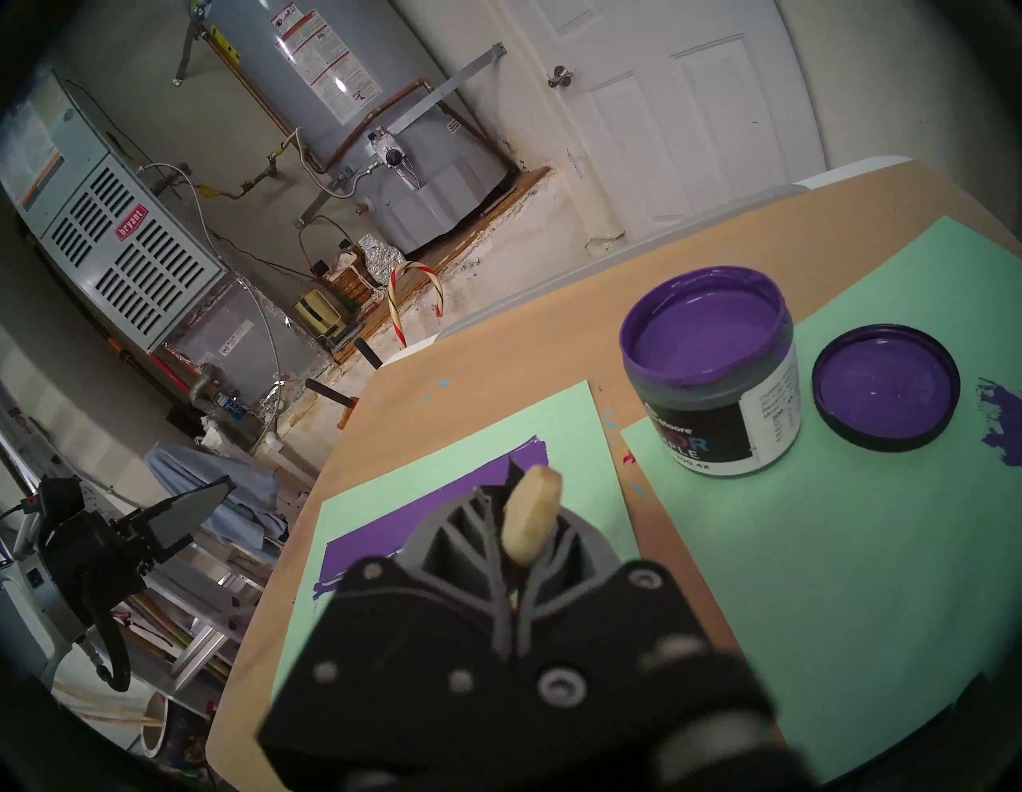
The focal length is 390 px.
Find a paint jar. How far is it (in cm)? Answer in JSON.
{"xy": [708, 347], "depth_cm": 16.2}
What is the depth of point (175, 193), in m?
0.995
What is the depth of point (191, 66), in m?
1.250
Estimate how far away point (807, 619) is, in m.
0.125
